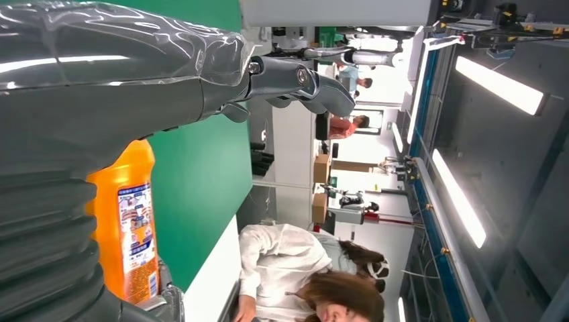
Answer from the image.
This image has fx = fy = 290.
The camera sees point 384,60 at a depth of 1.44 m.
